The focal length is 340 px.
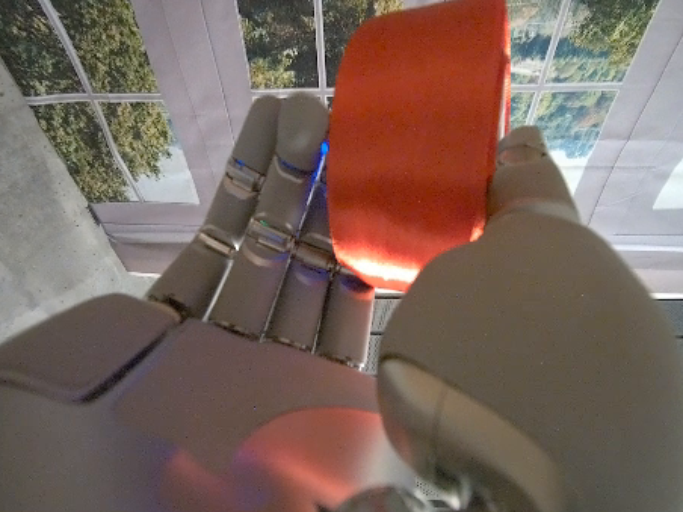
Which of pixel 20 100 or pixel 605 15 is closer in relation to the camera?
pixel 605 15

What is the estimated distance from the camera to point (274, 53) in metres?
0.52

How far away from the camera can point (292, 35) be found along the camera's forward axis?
49.8 cm

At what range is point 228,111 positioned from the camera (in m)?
0.57

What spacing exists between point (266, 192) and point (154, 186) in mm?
671

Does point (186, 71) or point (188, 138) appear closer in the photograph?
point (186, 71)

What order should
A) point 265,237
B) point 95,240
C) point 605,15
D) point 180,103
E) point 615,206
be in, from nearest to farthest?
point 265,237
point 605,15
point 180,103
point 615,206
point 95,240

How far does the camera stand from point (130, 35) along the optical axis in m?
0.51

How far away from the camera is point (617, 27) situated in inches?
18.78

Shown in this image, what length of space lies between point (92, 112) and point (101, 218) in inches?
9.23

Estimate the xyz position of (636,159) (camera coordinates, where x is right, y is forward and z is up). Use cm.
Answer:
(50.1, 58.4, 15.2)

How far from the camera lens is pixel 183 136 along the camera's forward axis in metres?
0.60

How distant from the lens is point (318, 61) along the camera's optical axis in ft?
1.70

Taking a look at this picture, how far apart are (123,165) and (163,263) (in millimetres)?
245

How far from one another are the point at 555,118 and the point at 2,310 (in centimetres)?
102.0

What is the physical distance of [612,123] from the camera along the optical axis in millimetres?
551

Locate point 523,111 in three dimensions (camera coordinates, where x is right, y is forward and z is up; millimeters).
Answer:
(291, 549, 215)
